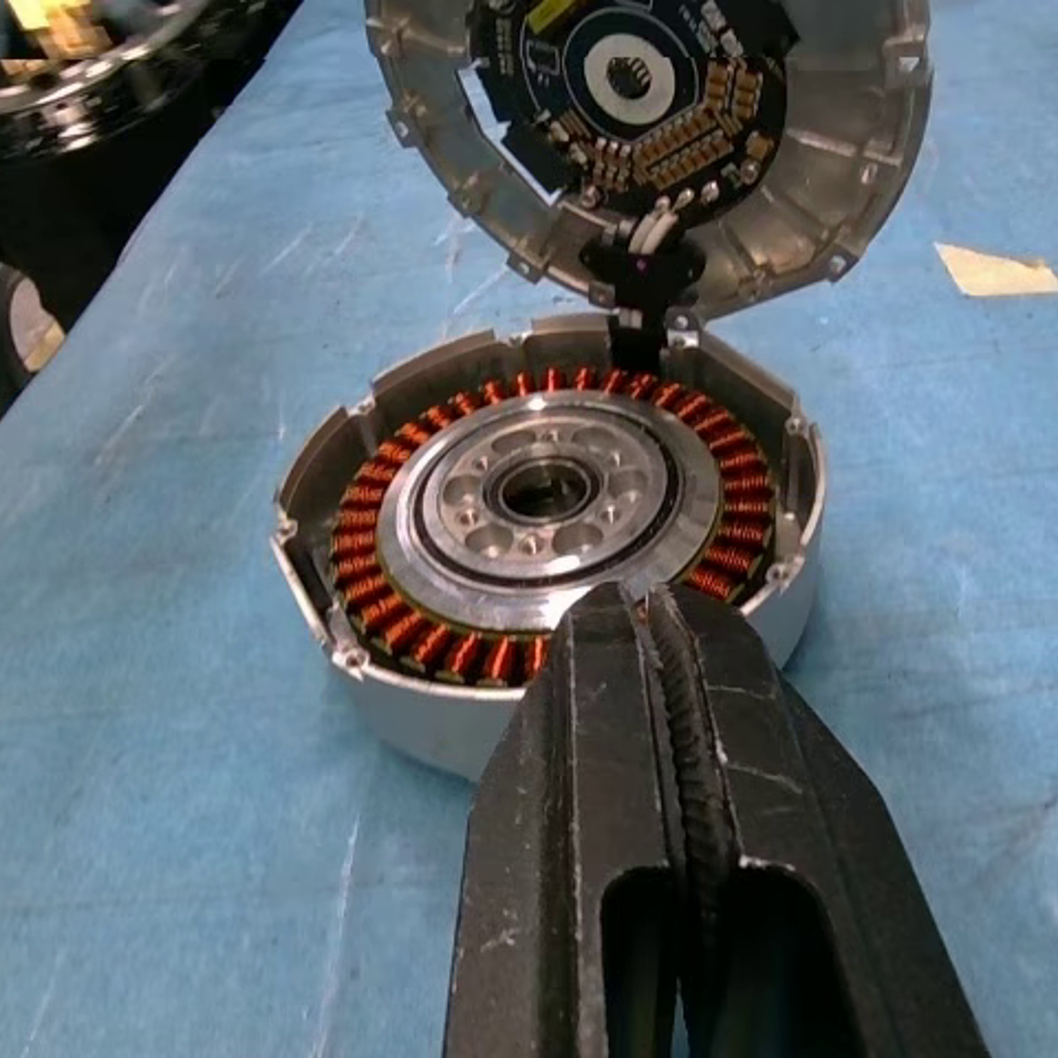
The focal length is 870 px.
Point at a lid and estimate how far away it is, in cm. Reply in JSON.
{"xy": [743, 126], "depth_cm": 12.6}
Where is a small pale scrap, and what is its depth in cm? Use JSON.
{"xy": [979, 274], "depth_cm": 22.4}
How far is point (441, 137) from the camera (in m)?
0.145
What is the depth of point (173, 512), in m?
0.215
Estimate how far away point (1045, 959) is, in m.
0.117
